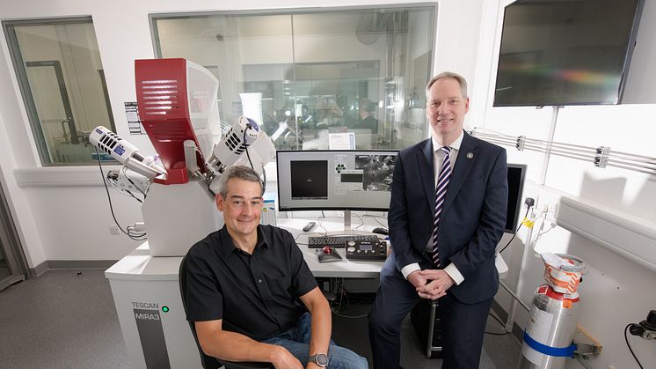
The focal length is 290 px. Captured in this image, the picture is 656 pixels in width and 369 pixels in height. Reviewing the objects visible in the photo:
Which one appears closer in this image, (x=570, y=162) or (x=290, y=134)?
(x=570, y=162)

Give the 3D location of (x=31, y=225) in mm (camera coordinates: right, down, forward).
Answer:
(-2936, 400, 2889)

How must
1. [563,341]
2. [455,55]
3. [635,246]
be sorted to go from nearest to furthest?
1. [635,246]
2. [563,341]
3. [455,55]

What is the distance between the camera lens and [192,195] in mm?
1487

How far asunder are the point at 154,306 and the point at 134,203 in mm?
1779

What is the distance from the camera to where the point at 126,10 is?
2455mm

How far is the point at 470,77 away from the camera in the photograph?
2479mm

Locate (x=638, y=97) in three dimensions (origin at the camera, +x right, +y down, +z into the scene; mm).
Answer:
(1300, -364, 1221)

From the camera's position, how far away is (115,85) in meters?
2.57

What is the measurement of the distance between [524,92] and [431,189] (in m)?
0.89

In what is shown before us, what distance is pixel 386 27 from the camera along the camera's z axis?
2.57 m

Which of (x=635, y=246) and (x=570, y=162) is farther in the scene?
(x=570, y=162)

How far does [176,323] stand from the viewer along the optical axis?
148 cm

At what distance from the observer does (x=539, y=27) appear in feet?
5.15

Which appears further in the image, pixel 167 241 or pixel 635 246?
pixel 167 241

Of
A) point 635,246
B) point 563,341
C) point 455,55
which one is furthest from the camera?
point 455,55

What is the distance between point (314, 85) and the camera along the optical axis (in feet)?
8.75

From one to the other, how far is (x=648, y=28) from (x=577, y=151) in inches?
21.7

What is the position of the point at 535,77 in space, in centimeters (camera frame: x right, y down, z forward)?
(114, -59, 161)

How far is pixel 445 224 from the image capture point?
138 centimetres

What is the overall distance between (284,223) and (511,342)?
1741 mm

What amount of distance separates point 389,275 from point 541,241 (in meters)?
1.00

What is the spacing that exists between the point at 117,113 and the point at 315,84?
179 cm
